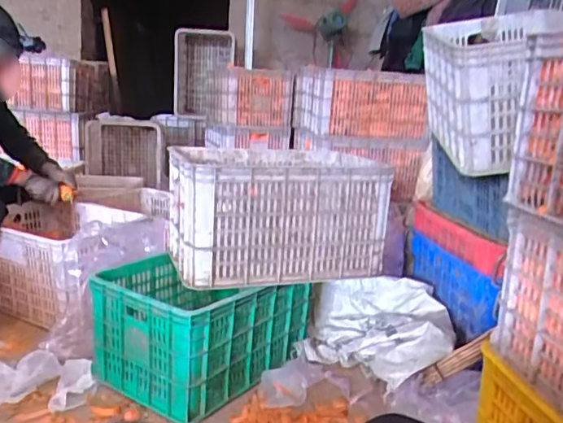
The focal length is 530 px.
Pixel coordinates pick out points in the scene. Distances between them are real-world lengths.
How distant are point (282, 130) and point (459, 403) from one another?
1.519 metres

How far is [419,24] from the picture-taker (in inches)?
92.05

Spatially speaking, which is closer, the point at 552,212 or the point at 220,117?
the point at 552,212

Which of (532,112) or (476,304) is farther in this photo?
(476,304)

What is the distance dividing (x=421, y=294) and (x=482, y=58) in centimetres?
67.9

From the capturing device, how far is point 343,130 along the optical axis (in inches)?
82.45

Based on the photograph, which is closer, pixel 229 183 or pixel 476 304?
pixel 229 183

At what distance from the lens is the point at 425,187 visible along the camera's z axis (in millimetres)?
1747

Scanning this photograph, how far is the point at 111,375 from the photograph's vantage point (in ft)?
3.999

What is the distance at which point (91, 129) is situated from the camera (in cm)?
258.3

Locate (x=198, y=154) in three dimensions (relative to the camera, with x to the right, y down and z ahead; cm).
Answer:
(-22.1, -15.2, 140.7)

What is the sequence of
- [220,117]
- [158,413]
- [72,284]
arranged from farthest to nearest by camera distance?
[220,117], [72,284], [158,413]

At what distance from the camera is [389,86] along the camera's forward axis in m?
2.066

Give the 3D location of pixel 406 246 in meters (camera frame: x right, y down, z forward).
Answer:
(0.410, 0.116, 1.745)

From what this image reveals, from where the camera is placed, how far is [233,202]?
1167 millimetres

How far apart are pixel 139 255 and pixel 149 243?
0.042 meters

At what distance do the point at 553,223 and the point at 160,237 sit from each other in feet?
3.450

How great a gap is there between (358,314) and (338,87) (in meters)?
0.939

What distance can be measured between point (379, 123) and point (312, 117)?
284 mm

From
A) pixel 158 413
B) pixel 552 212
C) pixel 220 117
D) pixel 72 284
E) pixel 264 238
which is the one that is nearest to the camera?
pixel 552 212

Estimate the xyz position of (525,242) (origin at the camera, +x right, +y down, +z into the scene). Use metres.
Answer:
(0.382, 0.048, 0.832)

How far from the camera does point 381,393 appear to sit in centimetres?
122.2

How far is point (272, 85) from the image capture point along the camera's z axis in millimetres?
2456
